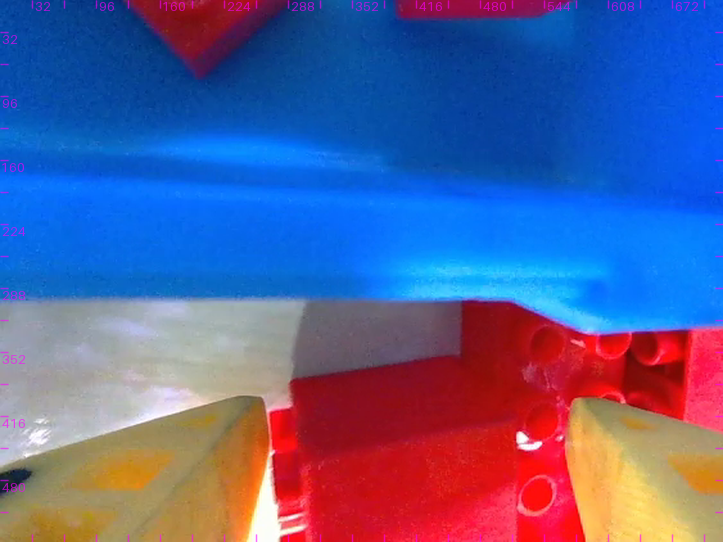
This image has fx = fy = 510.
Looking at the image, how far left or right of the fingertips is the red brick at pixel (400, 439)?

left: 0.003 metres

